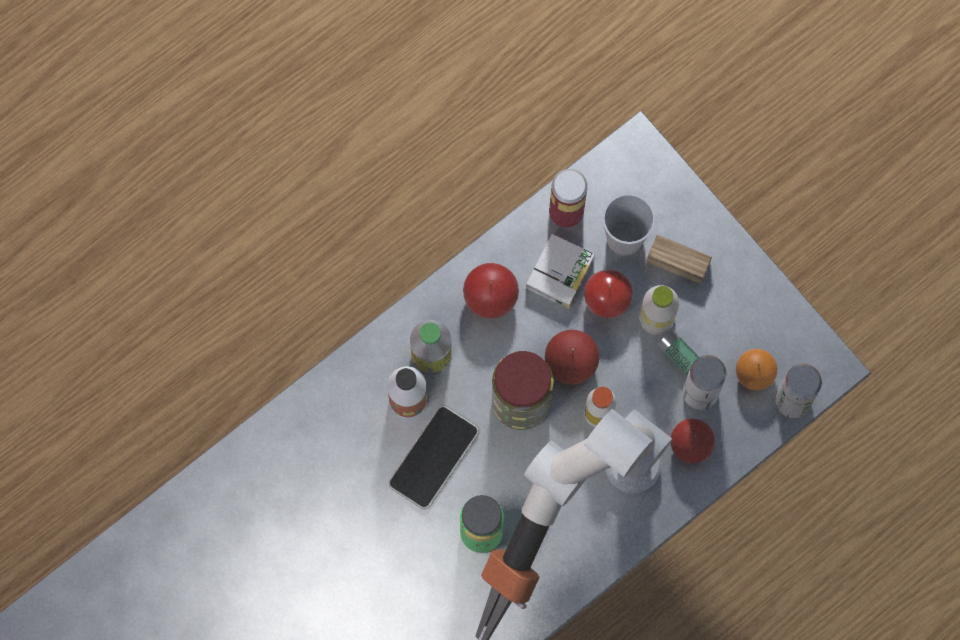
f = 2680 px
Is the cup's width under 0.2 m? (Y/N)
Y
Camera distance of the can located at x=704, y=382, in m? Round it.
3.9 m
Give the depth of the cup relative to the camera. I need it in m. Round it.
4.1 m
